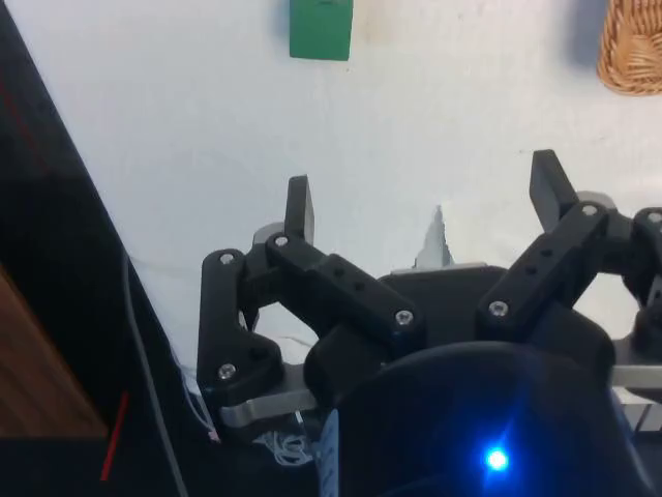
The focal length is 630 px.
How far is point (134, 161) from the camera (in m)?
0.664
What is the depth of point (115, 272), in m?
1.520
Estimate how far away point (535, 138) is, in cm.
62.8
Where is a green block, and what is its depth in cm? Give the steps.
Pixel: (320, 30)
Opposite edges: (288, 30), (351, 30)
Size in pixels = 351 - 288 = 63 px
Physical size ≈ 5.0 cm
Distance = focal length × physical size / size in pixels = 630 × 5.0 / 63 = 50.0 cm
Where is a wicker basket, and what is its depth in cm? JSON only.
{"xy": [631, 63], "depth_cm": 52.5}
